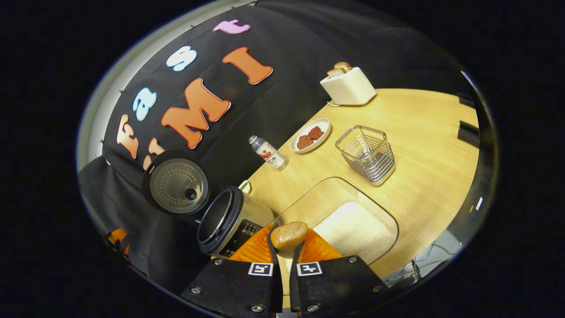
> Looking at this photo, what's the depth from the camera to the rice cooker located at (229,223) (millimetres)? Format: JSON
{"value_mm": 237}
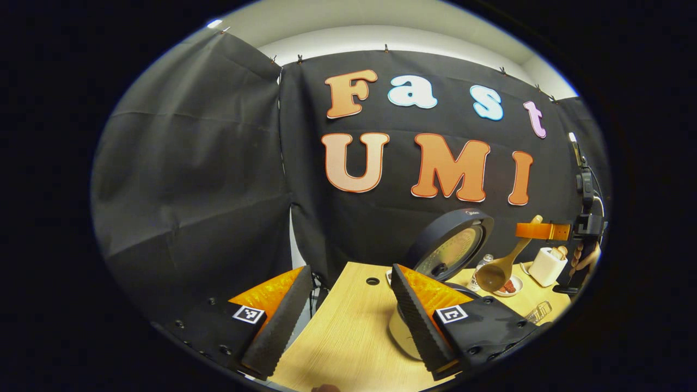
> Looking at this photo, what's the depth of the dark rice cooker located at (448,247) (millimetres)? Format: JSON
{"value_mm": 310}
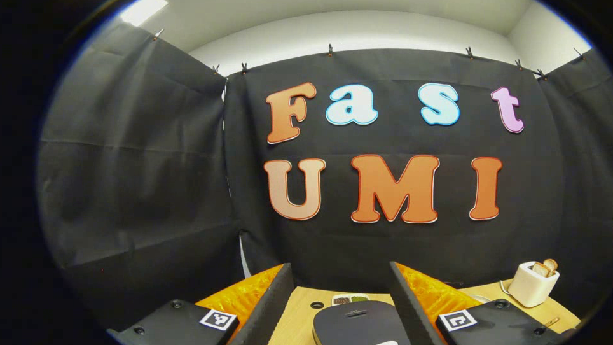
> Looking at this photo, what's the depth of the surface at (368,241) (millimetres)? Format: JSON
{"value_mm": 803}
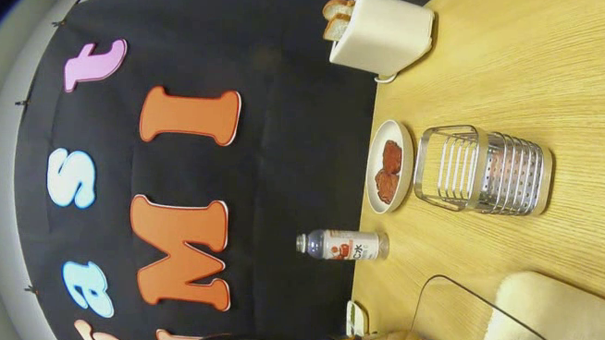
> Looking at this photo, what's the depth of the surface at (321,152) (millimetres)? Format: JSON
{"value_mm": 821}
